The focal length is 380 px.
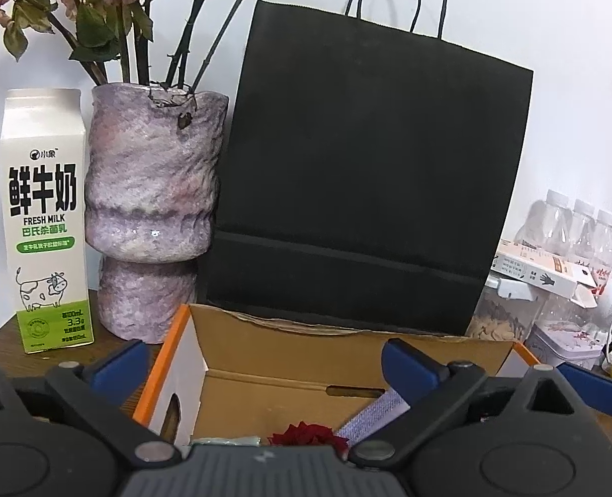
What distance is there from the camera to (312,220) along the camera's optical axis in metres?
0.306

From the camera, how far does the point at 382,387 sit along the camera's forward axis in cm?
33.0

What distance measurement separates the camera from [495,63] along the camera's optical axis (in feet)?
0.859

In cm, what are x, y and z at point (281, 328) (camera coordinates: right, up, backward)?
(-1.9, -6.5, -30.0)

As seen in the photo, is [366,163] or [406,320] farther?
[406,320]

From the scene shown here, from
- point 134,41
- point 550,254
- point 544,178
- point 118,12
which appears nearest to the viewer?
point 118,12

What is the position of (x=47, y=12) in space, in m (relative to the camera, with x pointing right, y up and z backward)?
(-0.191, 0.183, -0.191)

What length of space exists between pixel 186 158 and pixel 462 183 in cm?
22.8

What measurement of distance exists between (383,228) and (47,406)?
27.7 cm

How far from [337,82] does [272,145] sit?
74 millimetres

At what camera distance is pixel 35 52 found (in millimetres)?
322

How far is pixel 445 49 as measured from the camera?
265mm

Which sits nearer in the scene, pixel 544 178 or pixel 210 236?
pixel 210 236

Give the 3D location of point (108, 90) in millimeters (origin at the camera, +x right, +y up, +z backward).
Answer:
(-151, 125, -244)

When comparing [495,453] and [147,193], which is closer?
[495,453]

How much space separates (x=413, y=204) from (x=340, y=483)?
10.86 inches

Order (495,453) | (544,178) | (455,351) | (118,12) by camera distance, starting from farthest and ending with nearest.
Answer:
(544,178) → (455,351) → (118,12) → (495,453)

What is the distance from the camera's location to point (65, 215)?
0.832ft

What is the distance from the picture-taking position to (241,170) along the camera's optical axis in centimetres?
29.1

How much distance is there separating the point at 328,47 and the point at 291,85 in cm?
4.4

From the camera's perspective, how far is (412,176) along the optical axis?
29.7cm

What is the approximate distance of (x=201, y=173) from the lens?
0.298 metres

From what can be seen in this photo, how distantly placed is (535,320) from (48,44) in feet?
2.287
